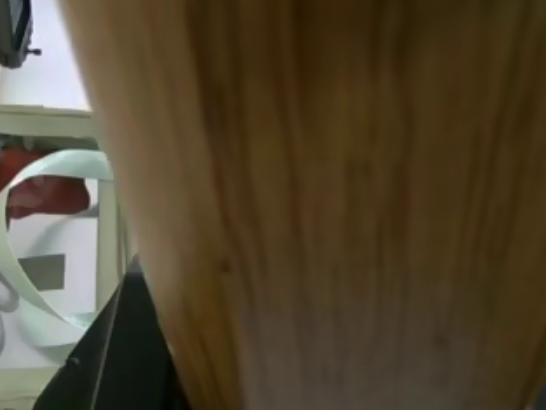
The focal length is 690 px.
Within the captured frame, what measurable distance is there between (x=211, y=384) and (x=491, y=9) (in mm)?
38

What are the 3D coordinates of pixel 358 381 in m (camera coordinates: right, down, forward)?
(0.007, 0.014, 0.055)

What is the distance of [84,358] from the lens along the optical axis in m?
0.066

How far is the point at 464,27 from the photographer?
0.038m

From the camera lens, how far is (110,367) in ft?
0.210

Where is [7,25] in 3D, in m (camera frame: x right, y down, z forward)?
(-0.254, -0.173, 0.640)

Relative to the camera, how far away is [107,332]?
0.224 feet

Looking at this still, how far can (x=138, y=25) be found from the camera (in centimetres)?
3.9

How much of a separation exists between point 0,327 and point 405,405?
1.609ft

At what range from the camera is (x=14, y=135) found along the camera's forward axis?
1.706ft

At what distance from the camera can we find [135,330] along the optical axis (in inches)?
2.67

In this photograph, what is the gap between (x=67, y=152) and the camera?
50.4 cm

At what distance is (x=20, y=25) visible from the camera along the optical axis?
669 millimetres

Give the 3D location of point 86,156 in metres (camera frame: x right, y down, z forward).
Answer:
(-0.140, -0.037, 0.508)
